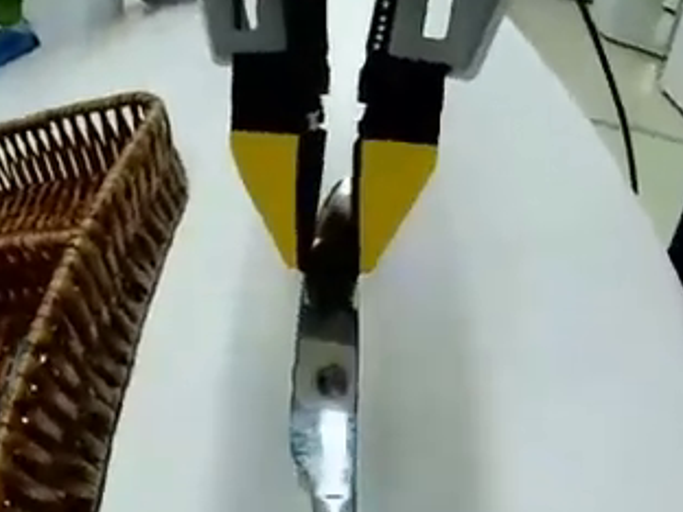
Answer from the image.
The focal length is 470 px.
What's the distance from my viewpoint to pixel [561, 33] (centimeters)? Answer in JSON.
Answer:
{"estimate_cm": 235.1}
I want to know how far pixel [77, 421] is from the camera. (Unit: centimeters) Answer in JSON.
Answer:
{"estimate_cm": 11.6}
Compute the depth difference, pixel [552, 79] minus pixel [563, 462]. (Unit: centimeters) Answer in JSON.
Answer:
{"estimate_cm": 20.0}
Give me the range from the camera to pixel [121, 33]. (Unit: centimeters) Answer in JSON.
Answer:
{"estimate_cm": 45.0}
quick q: pixel [513, 502] farther from cam than pixel [454, 219]? Answer in JSON.
Answer:
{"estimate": false}
How far apart, point to point, are pixel [77, 421] and pixel [563, 462] (centimeters)? Answer in JSON.
Answer:
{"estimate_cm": 15.4}
